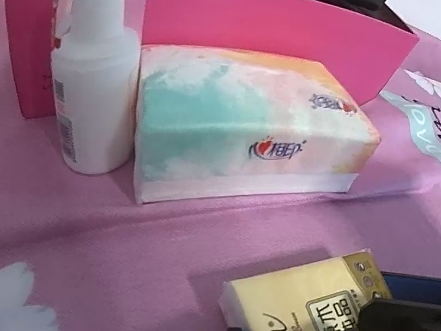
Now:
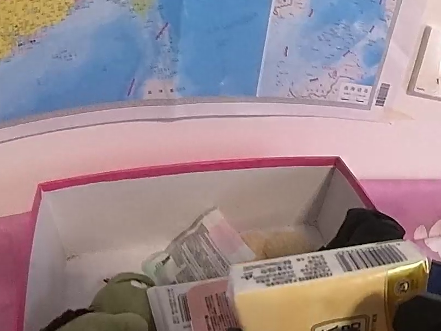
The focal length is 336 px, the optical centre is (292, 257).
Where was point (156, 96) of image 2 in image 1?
out of view
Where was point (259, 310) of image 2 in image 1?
moved
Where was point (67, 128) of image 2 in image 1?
out of view
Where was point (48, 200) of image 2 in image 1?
out of view
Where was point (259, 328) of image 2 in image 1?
moved
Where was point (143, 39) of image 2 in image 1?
out of view
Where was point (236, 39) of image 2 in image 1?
out of view
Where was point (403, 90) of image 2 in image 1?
out of view
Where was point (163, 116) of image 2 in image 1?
out of view
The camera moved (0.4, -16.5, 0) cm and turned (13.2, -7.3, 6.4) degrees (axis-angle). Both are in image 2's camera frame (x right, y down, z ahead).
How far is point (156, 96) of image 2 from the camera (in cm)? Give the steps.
In image 1: out of view, so can't triangulate
Estimated depth ≈ 25.0 cm
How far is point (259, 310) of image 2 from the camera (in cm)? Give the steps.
In image 1: it moved, so can't triangulate
Estimated depth ≈ 11.7 cm
